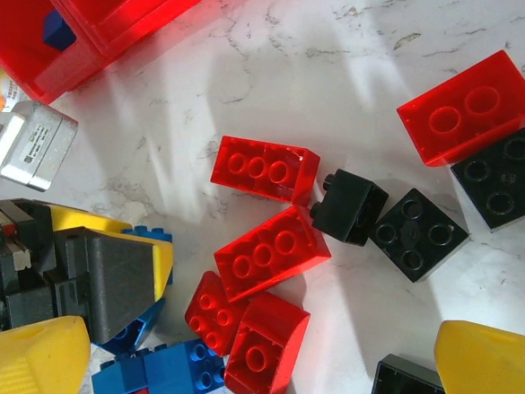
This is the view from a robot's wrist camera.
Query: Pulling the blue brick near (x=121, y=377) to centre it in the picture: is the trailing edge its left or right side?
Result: left
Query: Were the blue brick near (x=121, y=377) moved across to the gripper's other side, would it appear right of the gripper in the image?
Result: yes
